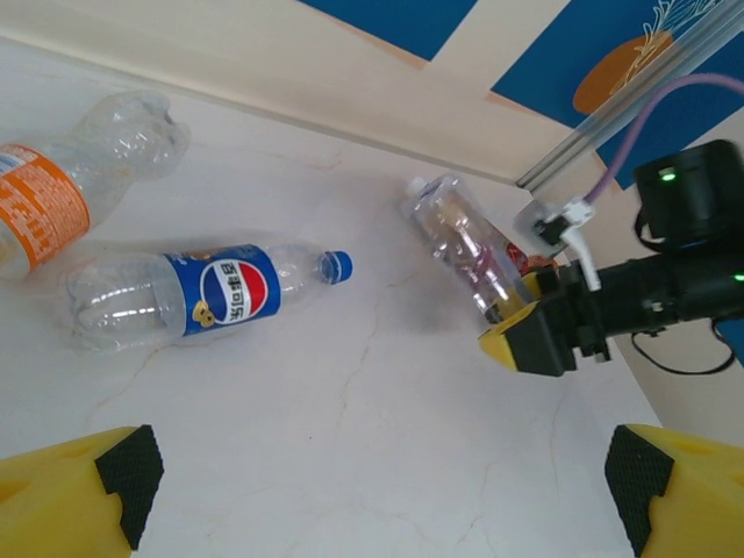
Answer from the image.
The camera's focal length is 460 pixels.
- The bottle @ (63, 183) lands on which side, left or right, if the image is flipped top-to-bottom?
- left
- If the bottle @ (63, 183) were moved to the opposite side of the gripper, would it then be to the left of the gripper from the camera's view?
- no
